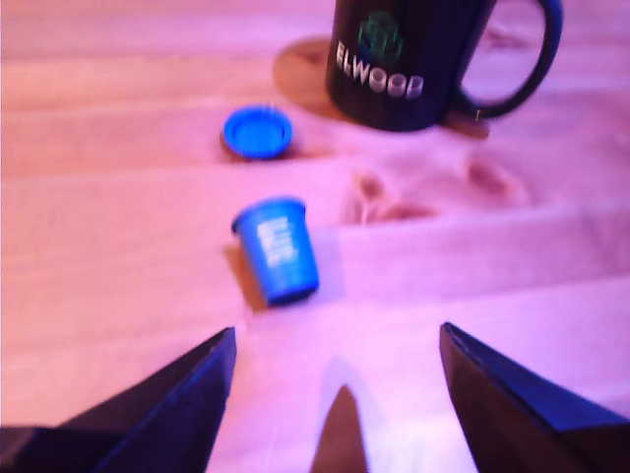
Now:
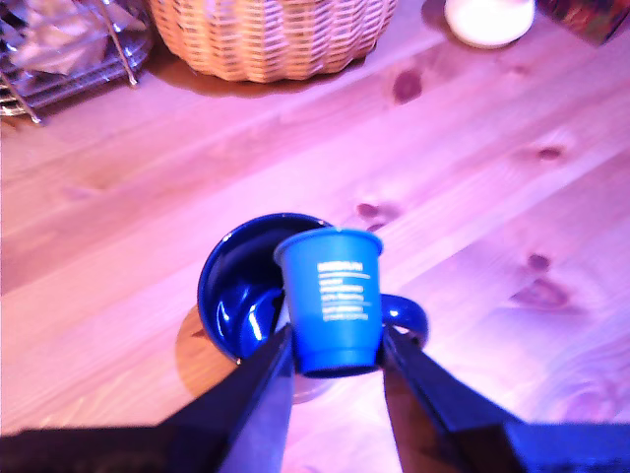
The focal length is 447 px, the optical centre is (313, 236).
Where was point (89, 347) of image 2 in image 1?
[200, 32]
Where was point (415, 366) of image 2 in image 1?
on the gripper
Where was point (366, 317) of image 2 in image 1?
moved
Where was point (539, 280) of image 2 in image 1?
out of view
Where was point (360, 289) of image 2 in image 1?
moved
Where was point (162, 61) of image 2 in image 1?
out of view
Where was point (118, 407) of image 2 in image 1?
[209, 75]
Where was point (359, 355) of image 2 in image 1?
moved
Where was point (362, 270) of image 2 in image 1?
moved
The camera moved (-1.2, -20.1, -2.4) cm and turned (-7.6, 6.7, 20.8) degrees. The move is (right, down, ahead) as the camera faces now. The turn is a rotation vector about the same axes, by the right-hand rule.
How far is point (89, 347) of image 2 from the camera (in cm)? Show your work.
Same point in image 1: (200, 32)
Lens distortion: small
Without the rotation = (200, 32) rotated by (7.6, -6.7, -20.8) degrees = (48, 16)
Parallax in y = 16 - 347 = -331 px
Pixels from centre = 16 - 236 = -220 px
Depth = (focal length · move down - pixels from centre · move ahead) / parallax = (447 · (-20.1) - (-220) · (-2.4)) / (-331) = (-8984.7 - 528) / (-331) = -9512.7 / (-331) = 28.7 cm
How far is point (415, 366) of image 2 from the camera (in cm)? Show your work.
Same point in image 1: it moves with the camera, so can't triangulate
Depth ≈ 10.1 cm
